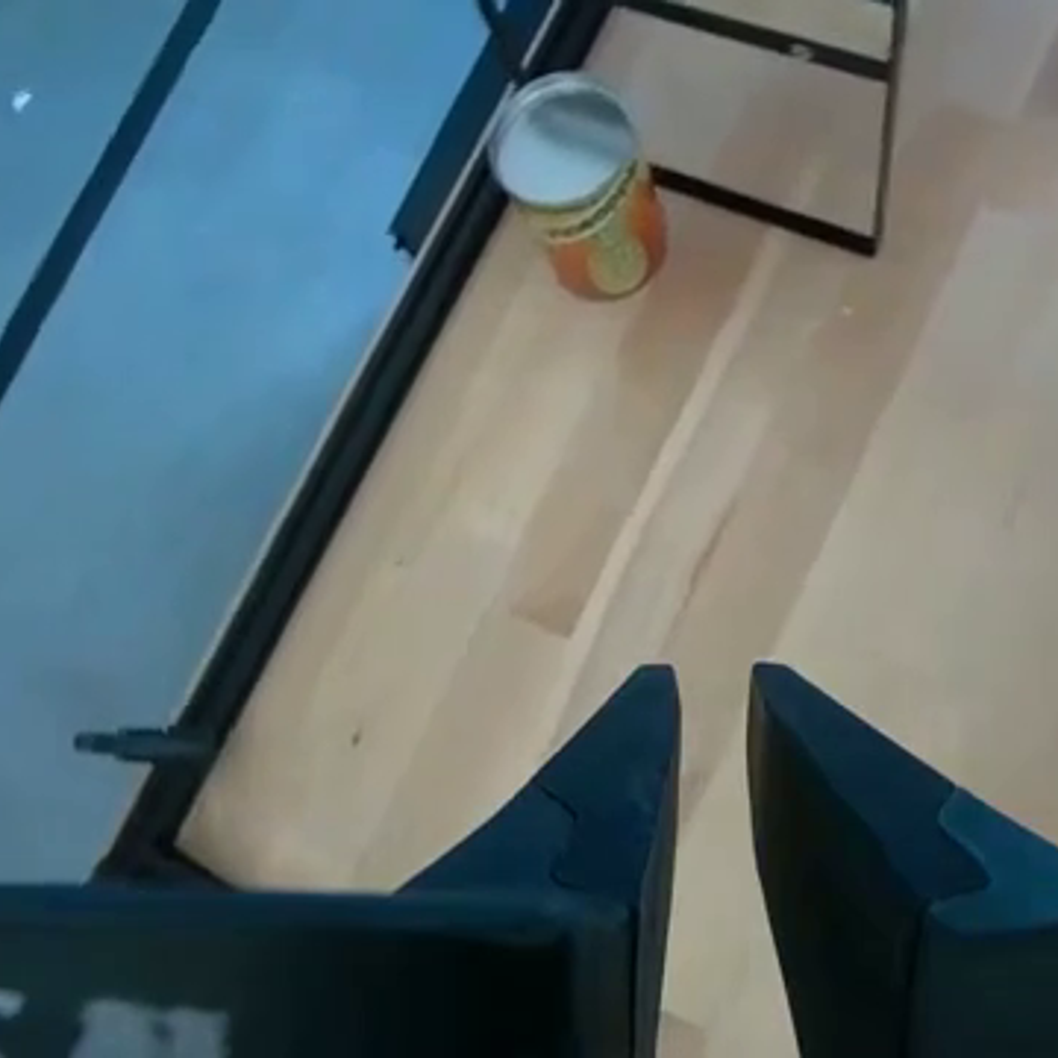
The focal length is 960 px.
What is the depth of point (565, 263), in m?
0.480
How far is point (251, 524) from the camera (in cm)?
148.1
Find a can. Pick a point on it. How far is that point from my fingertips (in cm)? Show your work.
Where the fingertips would meet: pixel (704, 704), depth ≈ 11.0 cm
Can: pixel (565, 145), depth ≈ 43.3 cm
Forward = object depth − fingertip depth = 43.3 − 11.0 = 32.3 cm
Right of the fingertips ≈ -3.3 cm
Down from the fingertips ≈ -19.8 cm
Straight-line distance = √(forward² + right² + down²) = √(32.3² + (-3.3)² + (-19.8)²) = 38.0 cm
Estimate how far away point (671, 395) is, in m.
0.498
